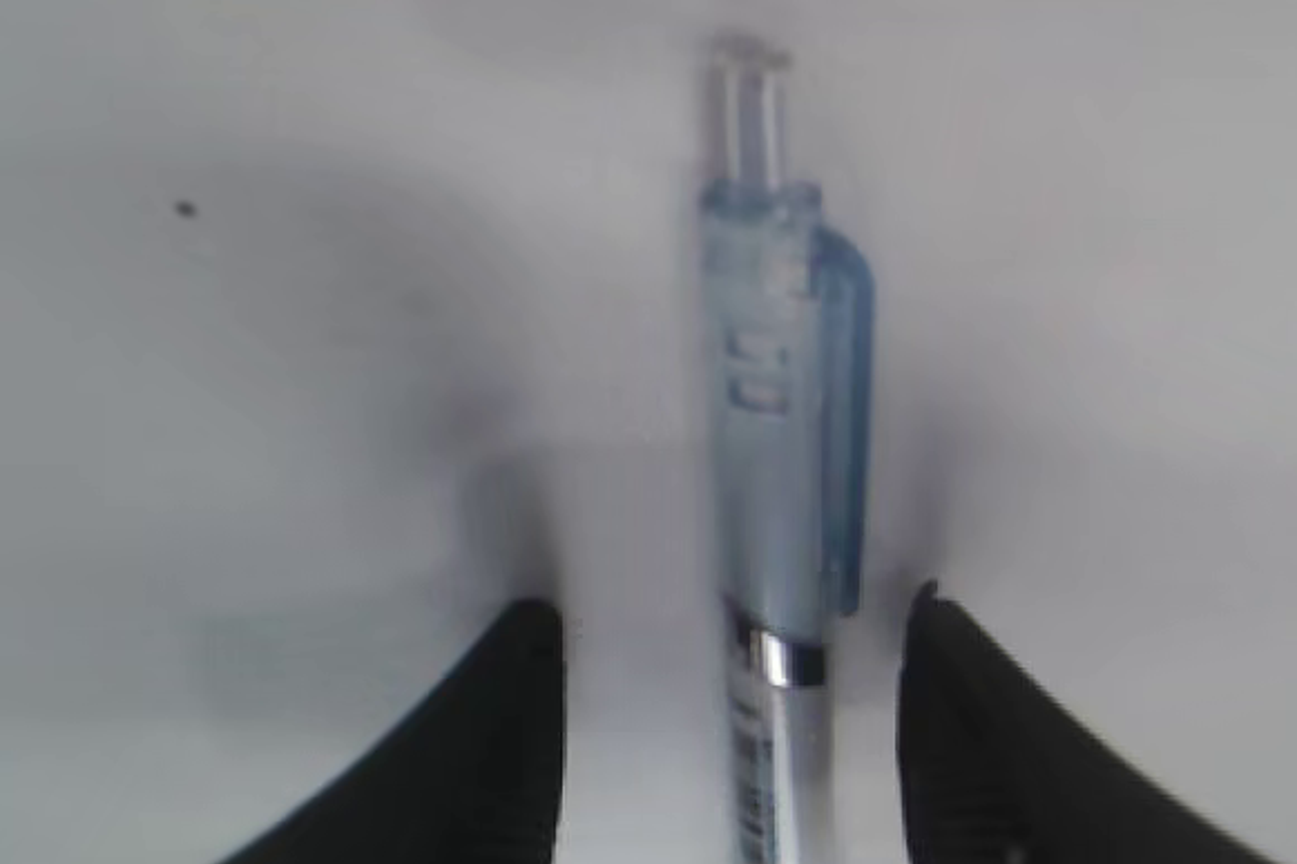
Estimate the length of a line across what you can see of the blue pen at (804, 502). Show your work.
Actual size ≈ 1.4 cm
Edges: (715, 502), (862, 502)
Size in the image = 862 - 715 = 147 px
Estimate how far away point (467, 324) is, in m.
0.099
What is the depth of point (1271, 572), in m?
0.124
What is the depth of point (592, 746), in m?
0.122
